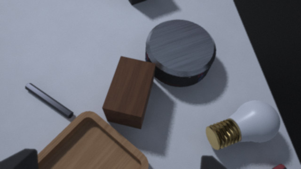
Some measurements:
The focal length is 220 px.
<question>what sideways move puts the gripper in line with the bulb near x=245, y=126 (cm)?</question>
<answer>10.5 to the right</answer>
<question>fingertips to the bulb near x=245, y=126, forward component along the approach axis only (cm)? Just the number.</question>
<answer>12.8</answer>
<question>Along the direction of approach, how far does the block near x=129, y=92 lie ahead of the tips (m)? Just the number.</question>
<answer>0.140</answer>
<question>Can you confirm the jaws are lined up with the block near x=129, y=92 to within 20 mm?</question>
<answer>yes</answer>
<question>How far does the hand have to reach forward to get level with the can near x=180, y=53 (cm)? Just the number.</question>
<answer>18.2</answer>
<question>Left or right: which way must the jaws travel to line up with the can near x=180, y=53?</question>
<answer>right</answer>
